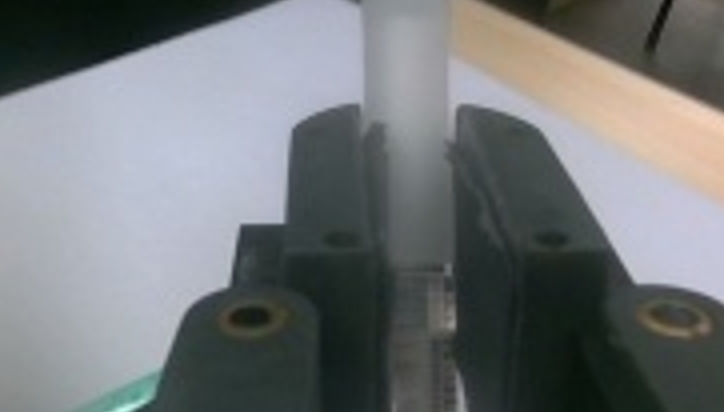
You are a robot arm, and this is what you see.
How much farther pixel (x=614, y=26) is than pixel (x=38, y=242) from the camera: 1596 millimeters.
The camera's distance to the frosted pen at pixel (x=406, y=70) comes out to 94 millimeters.
Ranking pixel (x=226, y=154) and pixel (x=658, y=46) by depth, the farther comes out as pixel (x=658, y=46).
